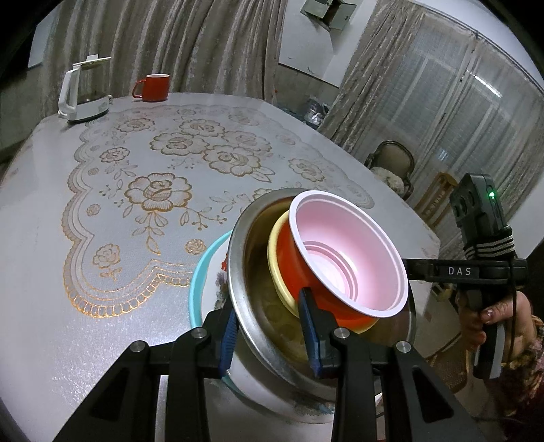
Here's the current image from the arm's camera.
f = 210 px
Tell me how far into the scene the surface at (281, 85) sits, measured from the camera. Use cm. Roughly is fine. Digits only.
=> 202
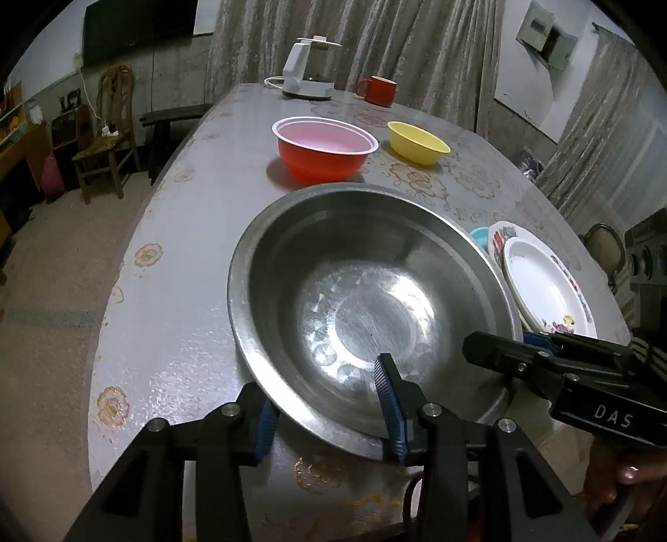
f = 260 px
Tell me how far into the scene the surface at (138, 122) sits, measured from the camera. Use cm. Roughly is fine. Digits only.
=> 131
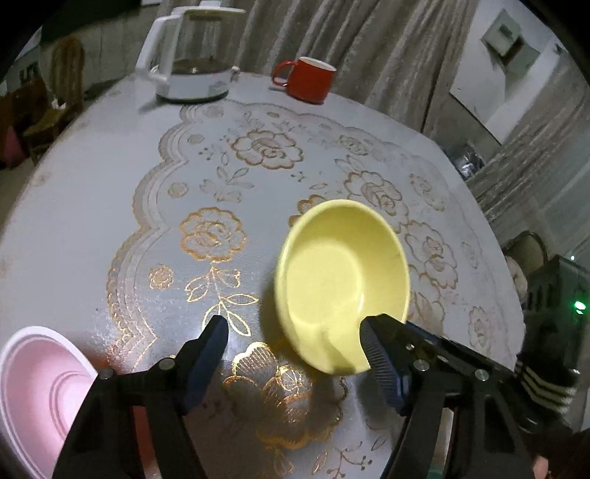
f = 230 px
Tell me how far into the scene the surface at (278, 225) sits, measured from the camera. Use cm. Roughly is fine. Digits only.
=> 21
